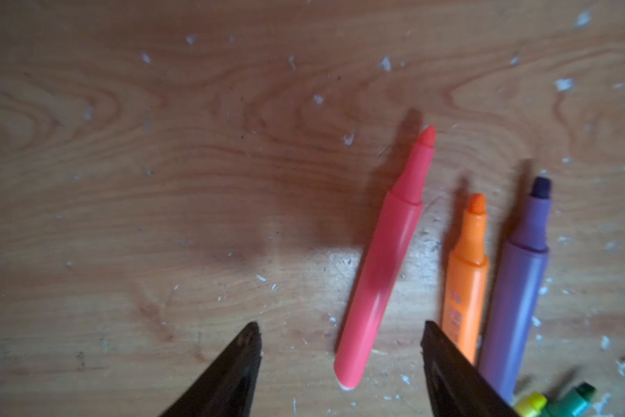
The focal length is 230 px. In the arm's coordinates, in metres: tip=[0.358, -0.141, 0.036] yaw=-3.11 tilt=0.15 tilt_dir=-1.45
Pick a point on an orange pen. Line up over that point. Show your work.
Orange pen: at (468, 259)
Going straight down, the gripper lands at: (338, 296)
Gap right in the picture ~ 0.054 m
Gap up in the picture ~ 0.025 m
Picture right, in the arm's axes = (cos(yaw), sin(yaw)) = (cos(-3.11), sin(-3.11)) = (-1.000, -0.032)
Picture up, in the arm's axes = (-sin(yaw), cos(yaw)) = (0.032, -1.000)
Move = gap right * picture right + gap up * picture up = 0.054 * (-1.000, -0.032) + 0.025 * (0.032, -1.000) = (-0.053, -0.027) m
Target = tip + move = (0.358, -0.141) + (-0.053, -0.027) = (0.305, -0.168) m
Length of the move = sqrt((-0.053)**2 + (-0.027)**2) = 0.059 m
Already lined up (within 0.02 m)? 0.059 >= 0.02, so no
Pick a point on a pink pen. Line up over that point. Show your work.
Pink pen: at (403, 204)
Going straight down, the gripper lands at: (338, 296)
Gap right in the picture ~ 0.026 m
Gap up in the picture ~ 0.048 m
Picture right, in the arm's axes = (cos(yaw), sin(yaw)) = (cos(-3.11), sin(-3.11)) = (-1.000, -0.032)
Picture up, in the arm's axes = (-sin(yaw), cos(yaw)) = (0.032, -1.000)
Move = gap right * picture right + gap up * picture up = 0.026 * (-1.000, -0.032) + 0.048 * (0.032, -1.000) = (-0.024, -0.049) m
Target = tip + move = (0.358, -0.141) + (-0.024, -0.049) = (0.334, -0.190) m
Length of the move = sqrt((-0.024)**2 + (-0.049)**2) = 0.055 m
Already lined up (within 0.02 m)? 0.055 >= 0.02, so no
